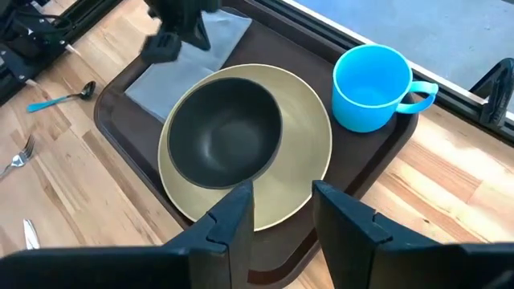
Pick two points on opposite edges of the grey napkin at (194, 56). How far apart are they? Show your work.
Actual size ≈ 24.3 cm
Opposite edges: (143, 109), (236, 15)
Apparent size = √((236 - 143)² + (109 - 15)²) = 132 px
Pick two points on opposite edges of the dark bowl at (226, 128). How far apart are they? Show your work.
Actual size ≈ 14.6 cm
Opposite edges: (168, 133), (280, 133)
Apparent size = 280 - 168 = 112 px
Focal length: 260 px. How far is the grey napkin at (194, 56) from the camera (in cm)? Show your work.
Depth = focal length × actual size / apparent size = 260 × 24.3 / 132 = 47.9 cm
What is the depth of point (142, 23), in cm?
54.9
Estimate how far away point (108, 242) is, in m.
0.394
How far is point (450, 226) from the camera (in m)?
0.312
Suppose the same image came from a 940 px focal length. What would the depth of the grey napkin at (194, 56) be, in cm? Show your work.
Depth = focal length × actual size / apparent size = 940 × 24.3 / 132 = 173.0 cm
